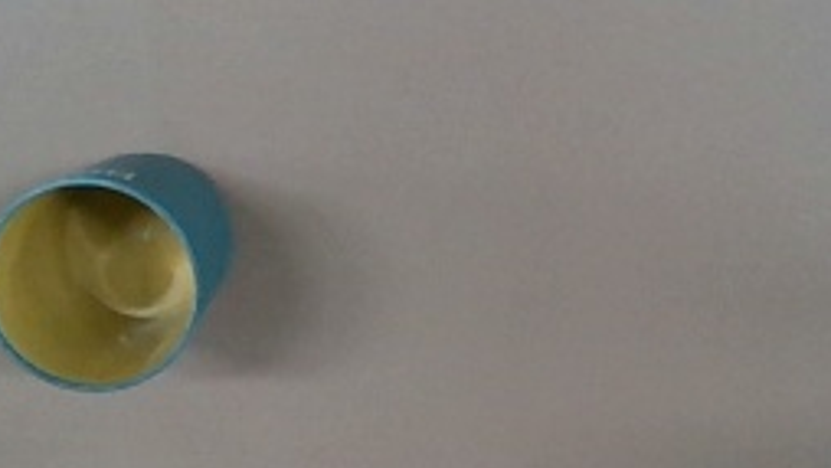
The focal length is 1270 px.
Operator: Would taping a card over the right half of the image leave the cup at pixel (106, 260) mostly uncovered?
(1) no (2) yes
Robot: (2) yes
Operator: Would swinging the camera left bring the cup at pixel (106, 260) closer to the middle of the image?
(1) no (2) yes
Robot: (2) yes
